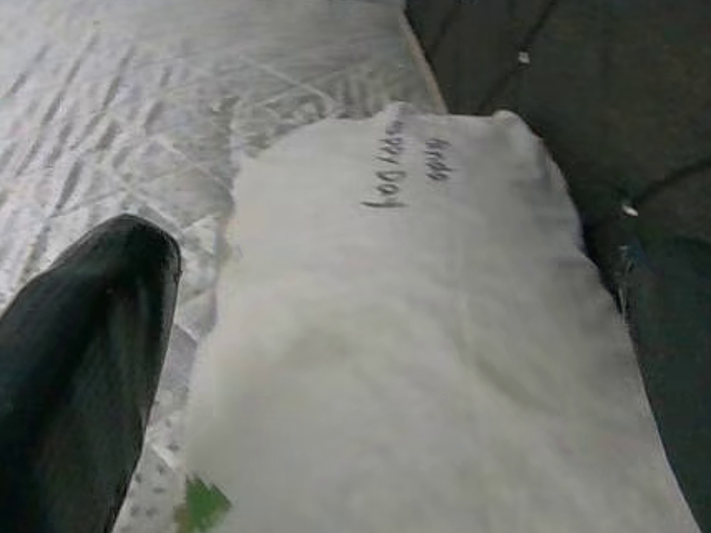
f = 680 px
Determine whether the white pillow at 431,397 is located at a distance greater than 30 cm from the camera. yes
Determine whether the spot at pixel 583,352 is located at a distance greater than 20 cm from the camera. yes
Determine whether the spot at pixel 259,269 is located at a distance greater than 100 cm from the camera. no
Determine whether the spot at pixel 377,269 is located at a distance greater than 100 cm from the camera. no
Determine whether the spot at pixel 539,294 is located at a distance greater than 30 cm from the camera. yes
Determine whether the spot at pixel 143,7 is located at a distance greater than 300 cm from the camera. no
